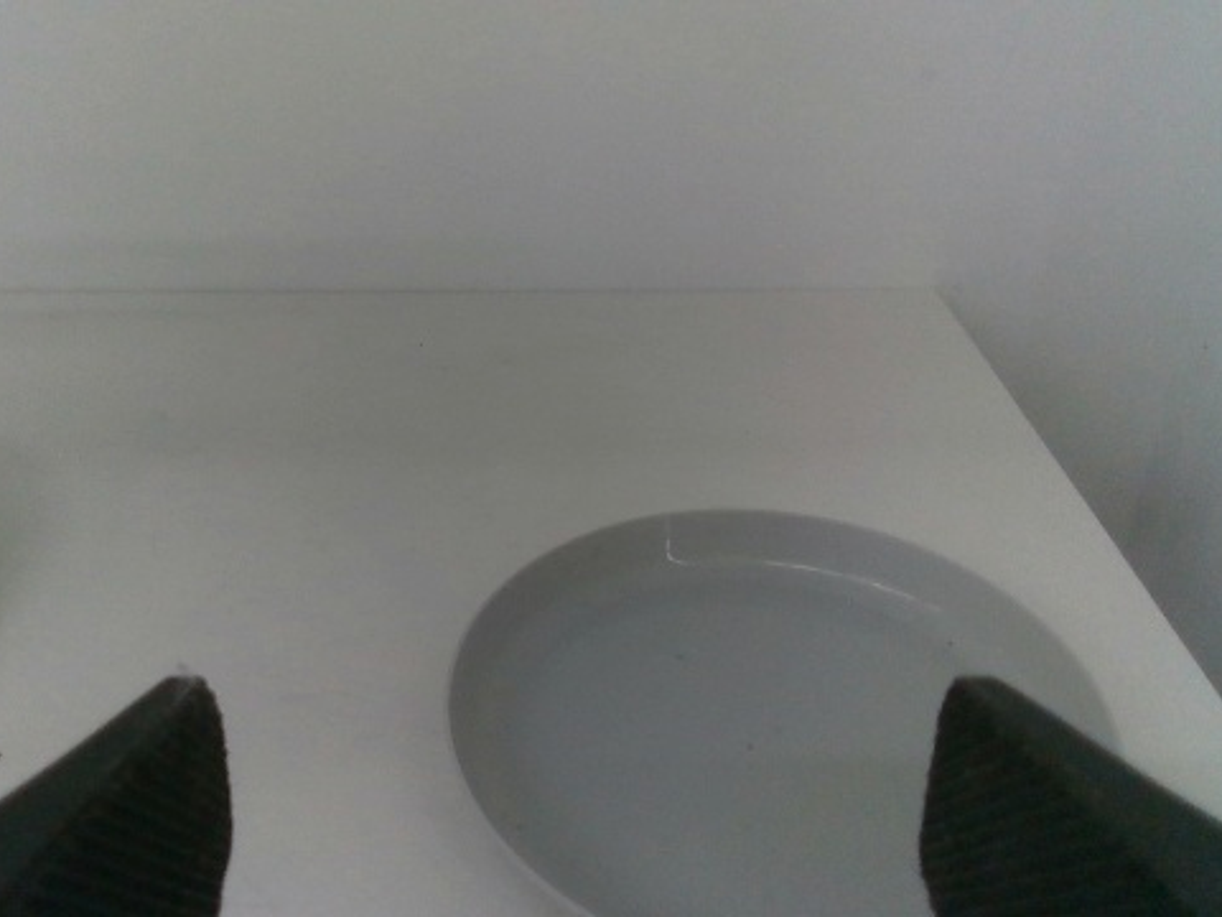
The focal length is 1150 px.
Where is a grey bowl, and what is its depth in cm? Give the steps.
Position in the image: (798, 701)
Endpoints: (449, 714), (1108, 714)
Span in pixels = 1108 − 449 = 659 px
True span ≈ 18.8 cm
Distance from the camera = focal length × true span ÷ span in pixels = 1150 × 18.8 ÷ 659 = 32.8 cm
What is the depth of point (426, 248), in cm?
61.4
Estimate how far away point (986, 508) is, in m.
0.445
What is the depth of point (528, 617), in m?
0.376
